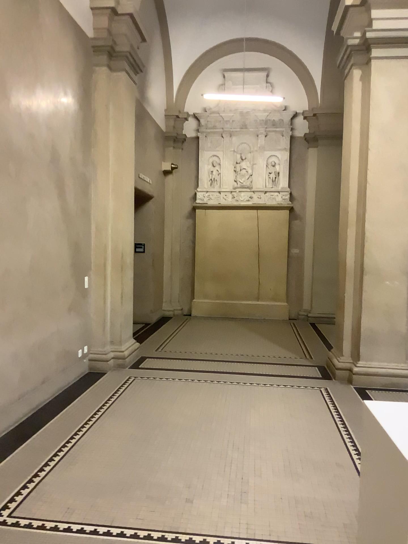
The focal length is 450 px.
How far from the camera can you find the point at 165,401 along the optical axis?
4.60 metres

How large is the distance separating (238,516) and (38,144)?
3.68 meters

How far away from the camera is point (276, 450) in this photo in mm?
3596

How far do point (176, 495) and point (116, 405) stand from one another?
5.46 ft

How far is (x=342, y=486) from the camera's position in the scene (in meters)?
3.09

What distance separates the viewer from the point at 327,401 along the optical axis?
475 cm

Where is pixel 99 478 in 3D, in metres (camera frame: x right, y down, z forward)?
(-0.71, 1.46, 3.11)

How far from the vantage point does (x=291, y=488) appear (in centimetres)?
304

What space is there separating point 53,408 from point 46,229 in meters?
1.77

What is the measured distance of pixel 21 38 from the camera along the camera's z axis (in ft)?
13.2

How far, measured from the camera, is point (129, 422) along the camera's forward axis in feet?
13.3

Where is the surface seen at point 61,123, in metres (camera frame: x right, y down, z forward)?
(-1.56, -1.58, 4.98)

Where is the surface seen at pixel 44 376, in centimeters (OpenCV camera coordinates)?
(-164, 114, 468)

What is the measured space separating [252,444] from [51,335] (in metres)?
2.42

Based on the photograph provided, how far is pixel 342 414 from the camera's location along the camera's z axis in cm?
437

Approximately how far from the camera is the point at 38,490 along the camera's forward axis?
2957 millimetres
